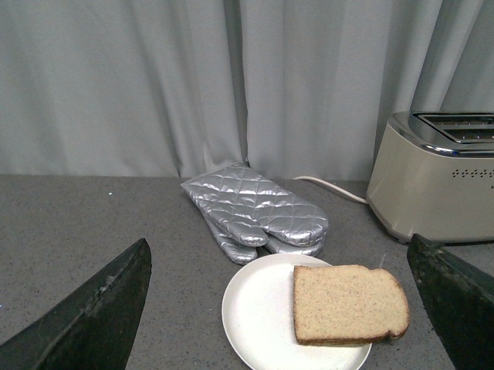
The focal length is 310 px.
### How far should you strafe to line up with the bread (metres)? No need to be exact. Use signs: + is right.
0.13

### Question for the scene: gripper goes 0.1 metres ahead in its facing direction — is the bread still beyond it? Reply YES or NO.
YES.

